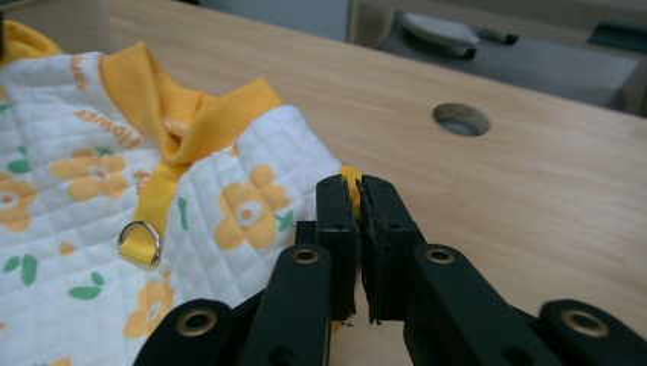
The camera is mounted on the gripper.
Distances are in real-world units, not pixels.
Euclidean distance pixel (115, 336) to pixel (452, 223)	181 mm
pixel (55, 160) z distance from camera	149 mm
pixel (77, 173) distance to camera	151 mm
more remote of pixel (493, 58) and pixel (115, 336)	pixel (493, 58)
